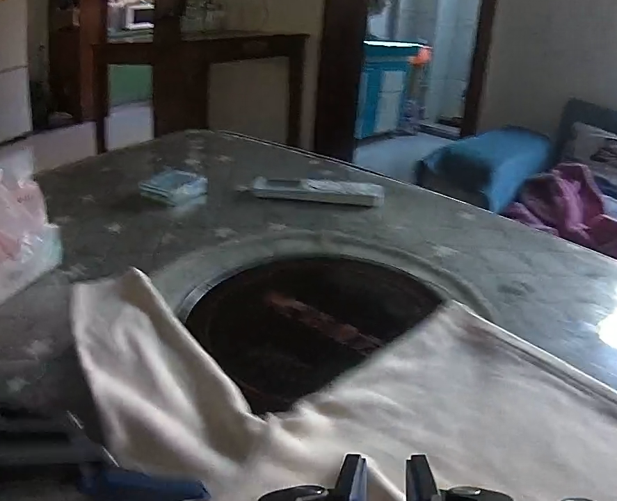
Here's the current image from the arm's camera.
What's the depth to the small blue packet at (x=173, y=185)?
24.9 inches
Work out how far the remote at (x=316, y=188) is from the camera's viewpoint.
25.2 inches
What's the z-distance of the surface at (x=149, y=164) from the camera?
30.5 inches
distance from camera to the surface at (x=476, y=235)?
22.6 inches
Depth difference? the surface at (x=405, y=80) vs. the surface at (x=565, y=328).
120.1 inches
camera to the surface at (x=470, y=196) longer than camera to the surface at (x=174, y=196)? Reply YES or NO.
YES
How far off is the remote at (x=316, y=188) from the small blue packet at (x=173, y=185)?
7.0 inches
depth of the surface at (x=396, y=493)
9.9 inches
